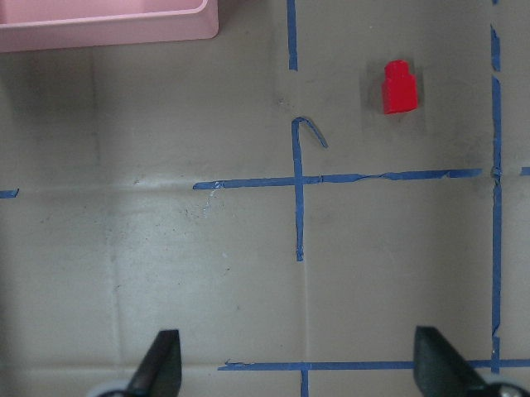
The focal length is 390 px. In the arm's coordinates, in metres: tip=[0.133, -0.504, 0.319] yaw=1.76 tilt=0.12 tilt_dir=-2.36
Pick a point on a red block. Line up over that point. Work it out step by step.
Red block: pixel (400, 91)
Going straight down, the gripper lands at: (294, 240)
Gap right in the image ≈ 0.122 m
Gap up in the image ≈ 0.172 m
Image right, in the arm's axes = (cos(yaw), sin(yaw)) = (cos(1.76), sin(1.76)) = (-0.188, 0.982)
Image up, in the arm's axes = (-sin(yaw), cos(yaw)) = (-0.982, -0.188)
Move = gap right * image right + gap up * image up = 0.122 * (-0.188, 0.982) + 0.172 * (-0.982, -0.188) = (-0.192, 0.087) m
New position = tip + move = (0.133, -0.504) + (-0.192, 0.087) = (-0.059, -0.417) m
Distance to move = sqrt((-0.192)^2 + 0.087^2) = 0.211 m
Lined up before the move (within 0.02 m)? 0.211 >= 0.02, so no
